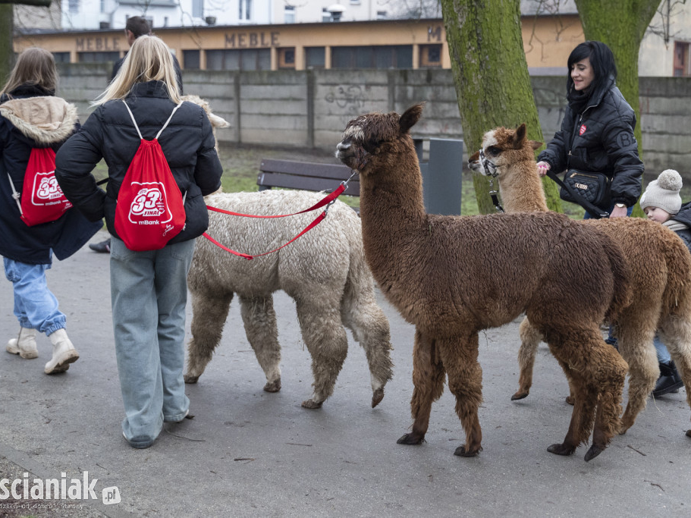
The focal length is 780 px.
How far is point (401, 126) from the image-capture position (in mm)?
3837

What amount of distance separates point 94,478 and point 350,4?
43.1m

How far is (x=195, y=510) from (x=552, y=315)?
1928 millimetres

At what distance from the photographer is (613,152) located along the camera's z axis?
491cm

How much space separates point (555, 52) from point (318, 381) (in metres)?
20.9

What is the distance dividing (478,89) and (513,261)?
315cm

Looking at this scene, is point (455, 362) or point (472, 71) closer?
point (455, 362)

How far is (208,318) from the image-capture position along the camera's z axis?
4924 millimetres

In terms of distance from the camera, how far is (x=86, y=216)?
13.8ft

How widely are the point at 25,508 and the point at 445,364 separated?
6.84 feet

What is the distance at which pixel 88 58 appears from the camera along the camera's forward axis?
3412cm

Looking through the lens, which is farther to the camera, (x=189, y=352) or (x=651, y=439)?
(x=189, y=352)

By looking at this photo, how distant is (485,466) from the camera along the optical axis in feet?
13.1

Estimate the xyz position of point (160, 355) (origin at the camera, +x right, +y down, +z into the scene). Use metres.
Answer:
(-1.03, 0.54, 4.35)

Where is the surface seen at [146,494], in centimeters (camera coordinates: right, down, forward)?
(-93, 110, 364)

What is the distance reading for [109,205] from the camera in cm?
408

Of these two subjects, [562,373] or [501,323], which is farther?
[562,373]

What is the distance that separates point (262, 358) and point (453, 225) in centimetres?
172

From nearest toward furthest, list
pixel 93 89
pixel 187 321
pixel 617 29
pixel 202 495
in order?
1. pixel 202 495
2. pixel 187 321
3. pixel 617 29
4. pixel 93 89

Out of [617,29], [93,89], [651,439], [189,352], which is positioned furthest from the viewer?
[93,89]

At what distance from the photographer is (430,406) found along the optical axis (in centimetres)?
421

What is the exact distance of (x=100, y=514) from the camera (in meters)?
3.45

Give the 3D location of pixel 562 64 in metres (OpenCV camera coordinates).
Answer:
(6.55, -5.86, 23.45)
